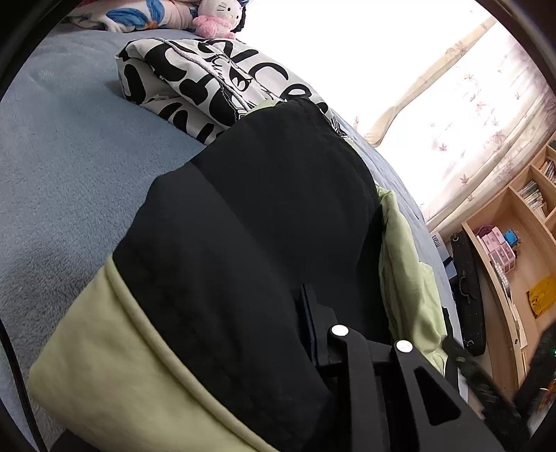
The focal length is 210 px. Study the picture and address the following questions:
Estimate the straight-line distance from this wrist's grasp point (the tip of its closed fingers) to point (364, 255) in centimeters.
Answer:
8.0

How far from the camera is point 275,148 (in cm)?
13.1

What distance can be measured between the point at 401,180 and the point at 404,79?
0.635 metres

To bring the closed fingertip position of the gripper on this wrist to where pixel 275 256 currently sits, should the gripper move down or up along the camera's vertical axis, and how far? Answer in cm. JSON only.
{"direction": "up", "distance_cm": 2.5}

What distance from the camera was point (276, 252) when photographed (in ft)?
0.369

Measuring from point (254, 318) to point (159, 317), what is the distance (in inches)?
1.15

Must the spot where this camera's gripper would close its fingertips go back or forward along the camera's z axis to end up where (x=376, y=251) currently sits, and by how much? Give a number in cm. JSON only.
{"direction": "forward", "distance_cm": 4.4}

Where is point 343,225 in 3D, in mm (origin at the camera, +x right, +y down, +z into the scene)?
(48, -8, 149)

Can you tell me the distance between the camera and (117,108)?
0.390 ft

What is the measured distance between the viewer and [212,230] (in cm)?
7.7

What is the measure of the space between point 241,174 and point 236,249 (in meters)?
0.052

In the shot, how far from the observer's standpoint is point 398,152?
1.039 meters

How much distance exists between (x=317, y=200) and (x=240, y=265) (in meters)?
0.083

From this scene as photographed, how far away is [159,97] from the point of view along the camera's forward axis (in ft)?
0.493

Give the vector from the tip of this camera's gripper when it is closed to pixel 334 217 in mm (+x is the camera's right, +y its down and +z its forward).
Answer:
(40, -48, 15)

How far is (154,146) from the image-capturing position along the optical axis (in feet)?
0.419

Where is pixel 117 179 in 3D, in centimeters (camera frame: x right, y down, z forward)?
(-9.0, -3.2, 9.4)

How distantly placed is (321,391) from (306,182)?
119 mm

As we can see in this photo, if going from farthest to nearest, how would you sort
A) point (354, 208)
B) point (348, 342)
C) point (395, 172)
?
point (395, 172) > point (354, 208) > point (348, 342)

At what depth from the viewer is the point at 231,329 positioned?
0.058 m

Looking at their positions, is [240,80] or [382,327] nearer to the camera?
[382,327]

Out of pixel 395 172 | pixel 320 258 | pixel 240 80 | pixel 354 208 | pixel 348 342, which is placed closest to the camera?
pixel 348 342

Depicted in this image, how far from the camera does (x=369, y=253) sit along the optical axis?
0.549ft

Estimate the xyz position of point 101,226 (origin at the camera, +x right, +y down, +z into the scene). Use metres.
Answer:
(-0.083, -0.005, 0.076)

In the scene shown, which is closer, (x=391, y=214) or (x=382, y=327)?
(x=382, y=327)

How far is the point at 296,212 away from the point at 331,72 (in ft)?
3.651
